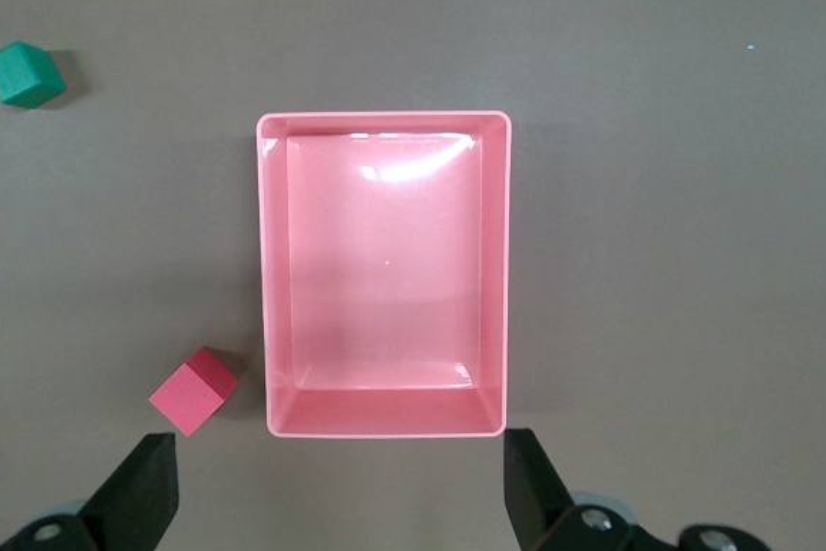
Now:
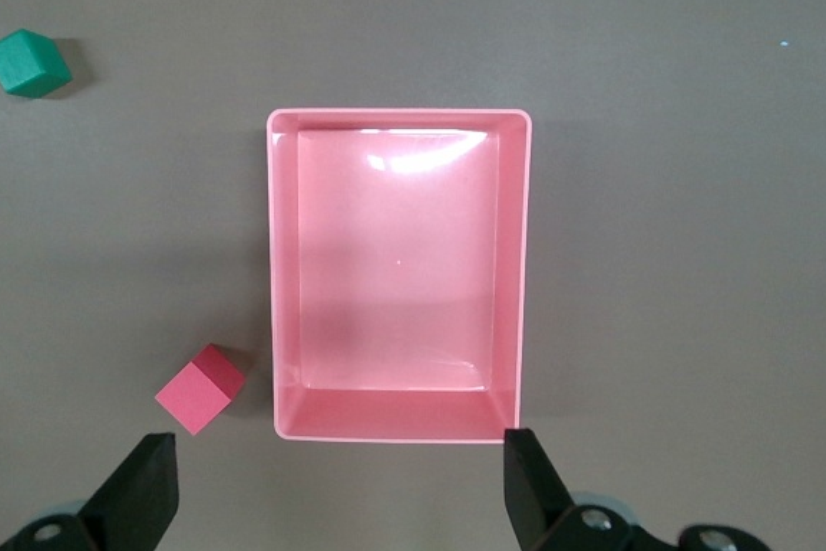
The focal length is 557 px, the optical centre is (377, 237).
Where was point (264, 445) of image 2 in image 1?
[258, 443]
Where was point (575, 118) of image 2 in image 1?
[555, 120]
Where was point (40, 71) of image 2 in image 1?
[36, 81]
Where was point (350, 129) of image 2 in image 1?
[338, 135]
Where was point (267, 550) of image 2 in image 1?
out of view
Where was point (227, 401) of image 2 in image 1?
[220, 401]
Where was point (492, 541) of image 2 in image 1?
[488, 538]
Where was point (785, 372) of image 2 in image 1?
[764, 364]
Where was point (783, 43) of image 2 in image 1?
[750, 47]
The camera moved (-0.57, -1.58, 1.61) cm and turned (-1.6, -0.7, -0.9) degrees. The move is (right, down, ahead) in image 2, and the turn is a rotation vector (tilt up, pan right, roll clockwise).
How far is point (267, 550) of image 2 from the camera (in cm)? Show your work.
In image 1: out of view, so can't triangulate
Depth ≈ 67.8 cm
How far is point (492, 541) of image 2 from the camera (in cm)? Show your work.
In image 1: (488, 538)
Lens distortion: small
Corrected for the turn = (488, 538) rotated by (1.6, 0.7, 0.9) degrees = (489, 521)
Disparity in y = 521 − 541 = -20 px
Pixels from centre = 521 − 237 = 284 px
Depth = (focal length × move down − pixels from centre × move ahead) ÷ disparity = (557 × (-1.58) − 284 × 1.61) ÷ (-20) = (-880.06 − 457.24) ÷ (-20) = -1337.3 ÷ (-20) = 66.9 cm
